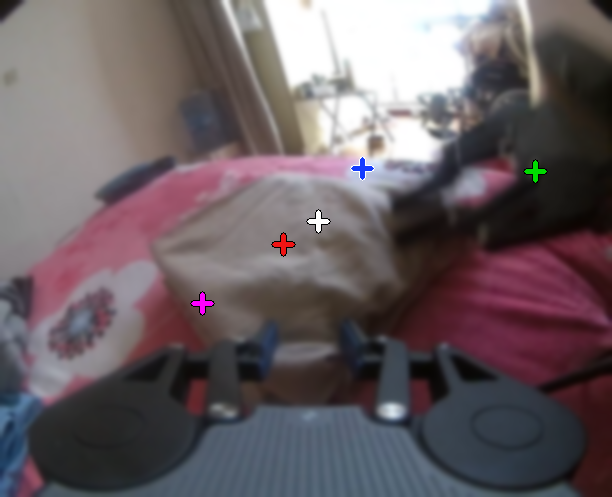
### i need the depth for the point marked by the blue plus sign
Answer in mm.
approx. 397 millimetres

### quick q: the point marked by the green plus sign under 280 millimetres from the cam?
yes

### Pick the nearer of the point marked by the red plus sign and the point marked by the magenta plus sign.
the point marked by the magenta plus sign

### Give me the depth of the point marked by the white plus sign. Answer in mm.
approx. 216 millimetres

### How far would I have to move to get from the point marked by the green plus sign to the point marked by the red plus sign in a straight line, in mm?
approx. 175 millimetres

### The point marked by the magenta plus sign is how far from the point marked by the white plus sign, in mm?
approx. 106 millimetres

